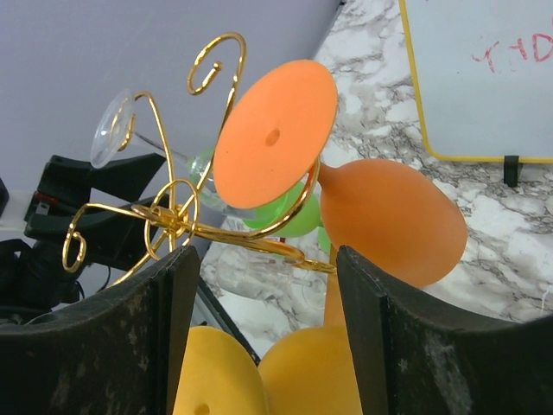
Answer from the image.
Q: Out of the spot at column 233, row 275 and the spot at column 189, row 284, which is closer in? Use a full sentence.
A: Depth-wise, of the spot at column 233, row 275 and the spot at column 189, row 284, the nearer is the spot at column 189, row 284.
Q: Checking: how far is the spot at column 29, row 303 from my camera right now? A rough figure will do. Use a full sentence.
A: Measured from the camera, the spot at column 29, row 303 is 33 cm away.
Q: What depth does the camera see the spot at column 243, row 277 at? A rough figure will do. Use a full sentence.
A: The camera is separated from the spot at column 243, row 277 by 64 cm.
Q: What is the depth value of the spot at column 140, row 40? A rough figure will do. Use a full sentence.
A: The z-distance from the camera to the spot at column 140, row 40 is 56 cm.
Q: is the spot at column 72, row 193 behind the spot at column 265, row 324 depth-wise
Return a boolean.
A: False
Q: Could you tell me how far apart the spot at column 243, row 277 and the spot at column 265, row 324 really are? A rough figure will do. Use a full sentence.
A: The spot at column 265, row 324 lies at a distance from the spot at column 243, row 277 of about 11 cm.
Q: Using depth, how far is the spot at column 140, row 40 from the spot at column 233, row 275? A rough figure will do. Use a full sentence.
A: The straight-line distance between the spot at column 140, row 40 and the spot at column 233, row 275 is 45 cm.
